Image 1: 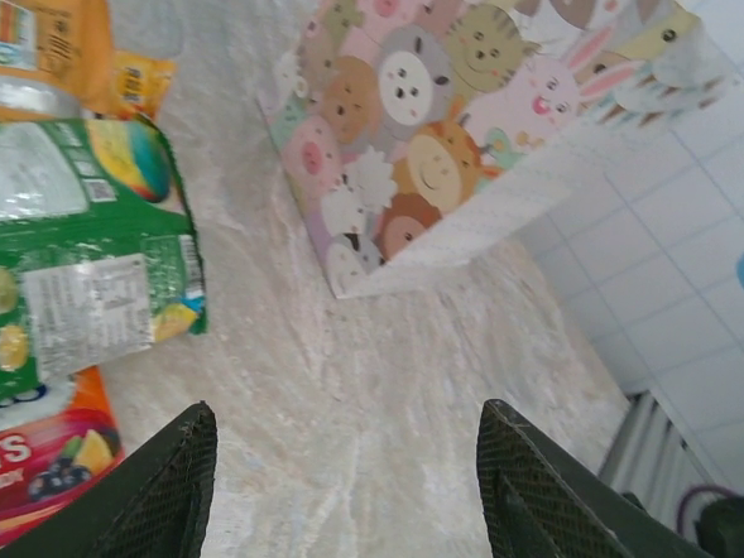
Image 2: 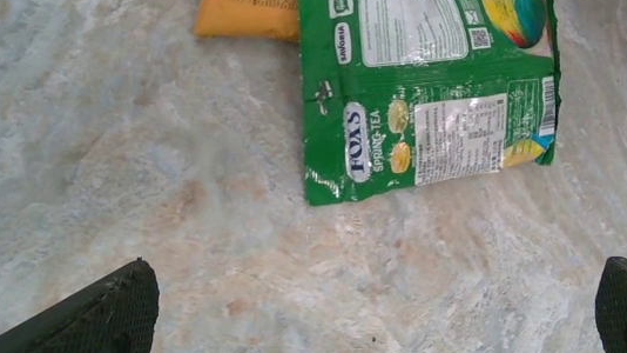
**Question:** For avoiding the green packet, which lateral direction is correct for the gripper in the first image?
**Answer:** right

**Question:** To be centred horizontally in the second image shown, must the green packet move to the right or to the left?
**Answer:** left

